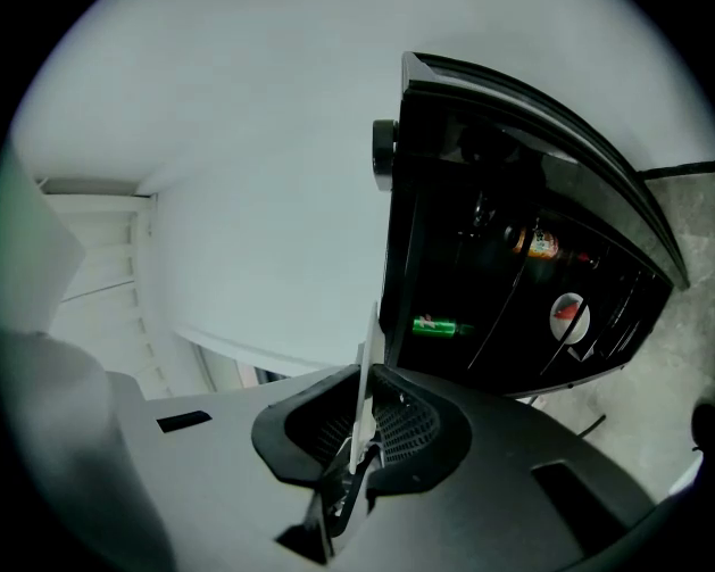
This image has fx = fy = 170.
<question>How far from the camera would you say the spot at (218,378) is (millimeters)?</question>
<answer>1185 mm.</answer>
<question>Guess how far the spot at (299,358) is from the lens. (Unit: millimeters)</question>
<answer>743 mm.</answer>
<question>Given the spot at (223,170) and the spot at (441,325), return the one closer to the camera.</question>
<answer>The spot at (441,325).</answer>
